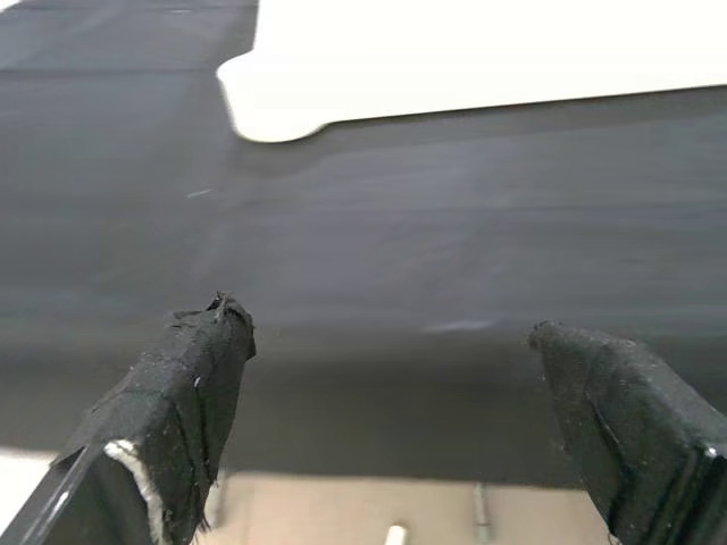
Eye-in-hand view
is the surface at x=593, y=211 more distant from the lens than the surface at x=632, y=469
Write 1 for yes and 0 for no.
1

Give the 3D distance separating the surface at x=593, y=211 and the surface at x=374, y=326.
11.7 centimetres

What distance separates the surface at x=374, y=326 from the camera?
16.7 centimetres

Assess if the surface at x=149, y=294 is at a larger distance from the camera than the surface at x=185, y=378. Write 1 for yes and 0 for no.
1

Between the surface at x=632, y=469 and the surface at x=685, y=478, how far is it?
1.0 centimetres

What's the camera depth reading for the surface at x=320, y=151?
25.3 centimetres

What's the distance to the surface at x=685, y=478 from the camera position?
6.1 centimetres

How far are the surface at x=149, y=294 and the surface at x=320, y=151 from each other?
12.0 centimetres

